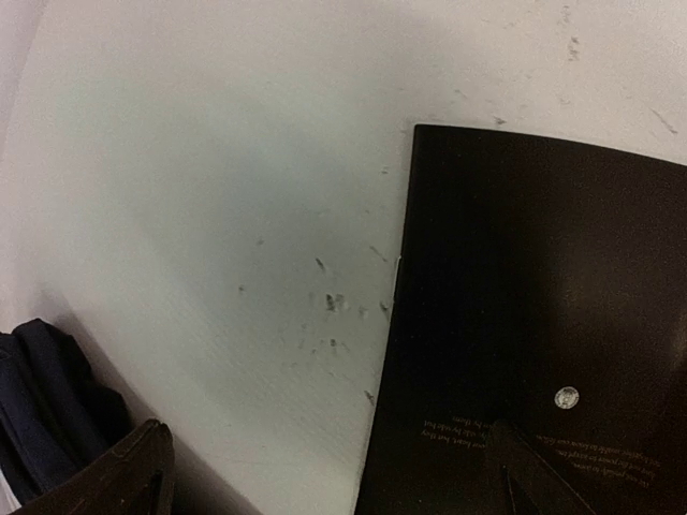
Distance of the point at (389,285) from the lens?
10.8 centimeters
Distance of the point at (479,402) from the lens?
9.5 centimeters
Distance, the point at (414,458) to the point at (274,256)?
8.2 centimeters
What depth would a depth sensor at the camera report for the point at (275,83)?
11.8 centimeters
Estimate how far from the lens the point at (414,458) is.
10.5 centimeters
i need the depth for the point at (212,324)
14.3 centimeters
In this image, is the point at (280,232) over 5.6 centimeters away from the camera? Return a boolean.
True
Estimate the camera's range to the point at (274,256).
12.5 centimeters
